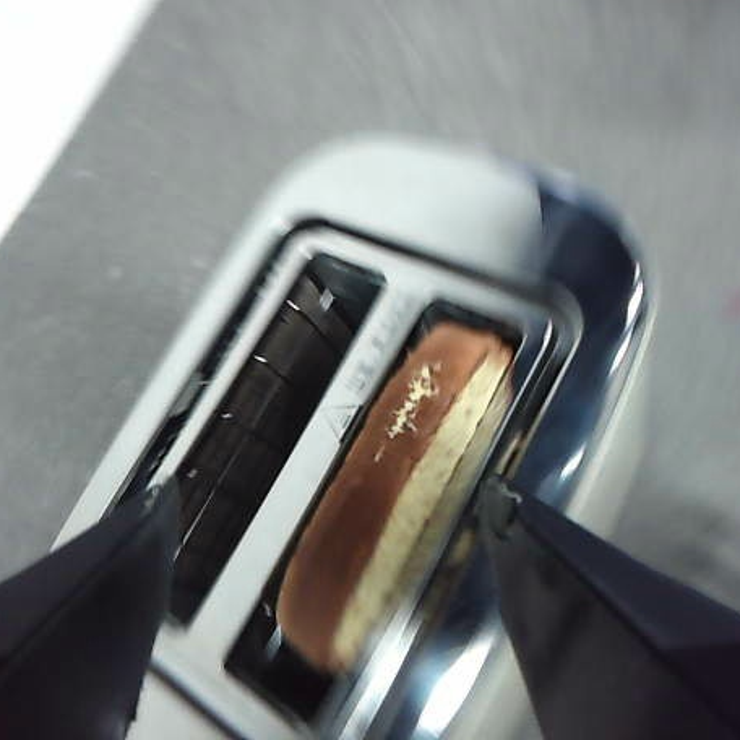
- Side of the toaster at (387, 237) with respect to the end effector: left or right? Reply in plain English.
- To line up with the toaster at (387, 237), the gripper must shift right.
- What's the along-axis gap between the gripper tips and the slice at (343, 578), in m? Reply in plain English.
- The forward offset of the slice at (343, 578) from the gripper's fingertips along the gripper's axis is 0.035m.
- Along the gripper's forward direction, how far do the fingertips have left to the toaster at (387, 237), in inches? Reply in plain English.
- The forward distance from the fingertips along the tool axis to the toaster at (387, 237) is 6.0in.
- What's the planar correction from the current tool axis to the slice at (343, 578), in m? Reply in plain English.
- To line the gripper up with the slice at (343, 578) in its own frame, it should move 0.003m right and 0.044m down.
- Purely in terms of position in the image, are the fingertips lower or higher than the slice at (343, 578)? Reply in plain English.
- In the image, the fingertips appear higher than the slice at (343, 578).
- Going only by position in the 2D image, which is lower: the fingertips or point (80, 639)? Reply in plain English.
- Point (80, 639) is lower in the 2D image.
